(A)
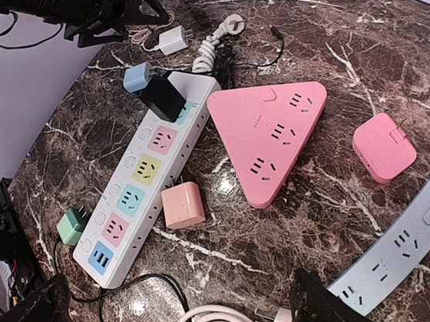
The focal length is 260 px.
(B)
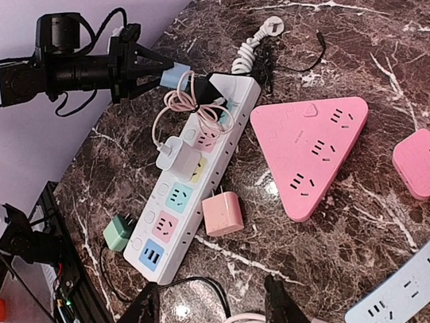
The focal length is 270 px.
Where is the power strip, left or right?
Right.
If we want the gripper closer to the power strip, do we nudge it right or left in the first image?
Left.
